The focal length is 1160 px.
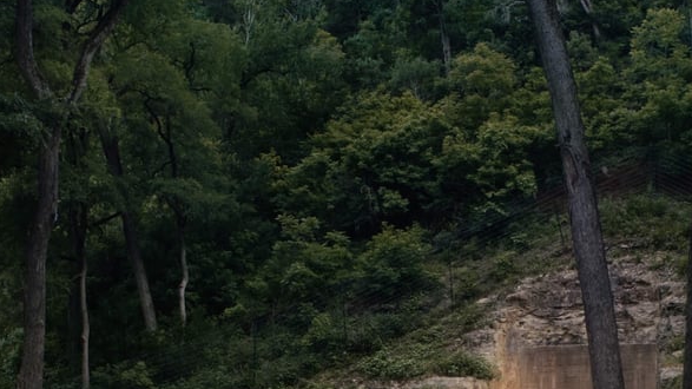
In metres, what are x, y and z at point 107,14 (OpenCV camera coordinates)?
(-3.35, -2.52, 16.52)

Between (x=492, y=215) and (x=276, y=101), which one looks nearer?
(x=492, y=215)

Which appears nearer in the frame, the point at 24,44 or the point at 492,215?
the point at 24,44

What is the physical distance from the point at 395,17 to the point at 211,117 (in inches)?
479

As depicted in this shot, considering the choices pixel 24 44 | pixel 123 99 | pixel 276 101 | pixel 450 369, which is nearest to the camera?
pixel 24 44

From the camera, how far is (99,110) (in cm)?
2613

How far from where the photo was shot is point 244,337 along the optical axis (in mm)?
29771

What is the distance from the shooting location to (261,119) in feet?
126

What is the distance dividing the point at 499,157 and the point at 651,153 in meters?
4.26

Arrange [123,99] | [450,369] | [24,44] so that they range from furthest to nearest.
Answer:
[123,99], [450,369], [24,44]

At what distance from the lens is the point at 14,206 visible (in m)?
27.4

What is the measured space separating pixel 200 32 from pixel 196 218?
5.23 meters

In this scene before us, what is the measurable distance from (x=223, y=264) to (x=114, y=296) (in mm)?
3249

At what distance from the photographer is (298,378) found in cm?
2684

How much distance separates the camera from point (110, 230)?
35.9 metres

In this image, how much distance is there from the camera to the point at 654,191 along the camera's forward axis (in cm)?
3010

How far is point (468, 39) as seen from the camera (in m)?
41.8

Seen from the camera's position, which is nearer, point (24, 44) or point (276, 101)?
point (24, 44)

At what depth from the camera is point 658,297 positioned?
2532 cm

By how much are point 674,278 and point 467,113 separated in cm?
1118

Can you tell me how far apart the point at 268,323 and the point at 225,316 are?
183 centimetres

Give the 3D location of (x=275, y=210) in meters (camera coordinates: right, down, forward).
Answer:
(-2.25, 0.51, 37.09)

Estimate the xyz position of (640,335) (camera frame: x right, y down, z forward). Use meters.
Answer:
(6.30, 3.01, 24.59)
